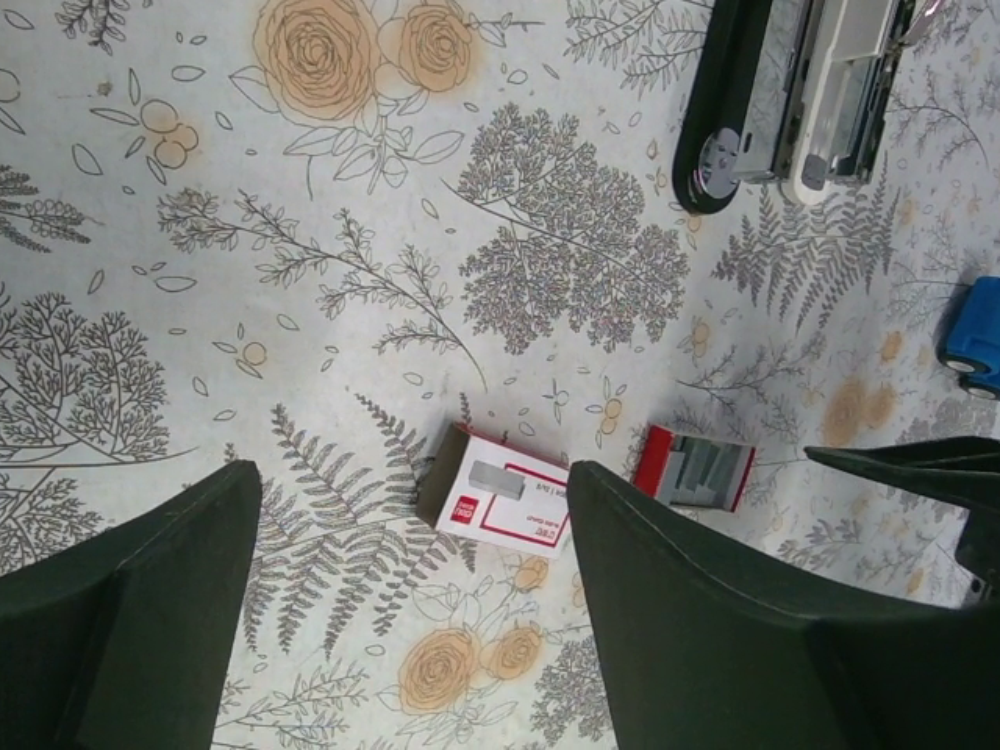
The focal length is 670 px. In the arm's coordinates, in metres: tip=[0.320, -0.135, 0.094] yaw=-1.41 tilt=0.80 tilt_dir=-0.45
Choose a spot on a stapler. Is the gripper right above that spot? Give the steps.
Stapler: pixel (797, 58)
Where the gripper would land: (287, 386)
Error right in the image ≈ 0.199 m
Error up in the image ≈ 0.116 m
Image right, in the arm's axes = (cos(yaw), sin(yaw)) = (cos(-1.41), sin(-1.41)) = (0.160, -0.987)
Image up, in the arm's axes = (-sin(yaw), cos(yaw)) = (0.987, 0.160)
Move = error right × image right + error up × image up = 0.199 × (0.160, -0.987) + 0.116 × (0.987, 0.160) = (0.146, -0.178) m
Goal = tip + move = (0.320, -0.135) + (0.146, -0.178) = (0.466, -0.313) m
Length of the move = √(0.146² + (-0.178)²) = 0.230 m
Lined up (within 0.02 m)? 0.230 ≥ 0.02, so no
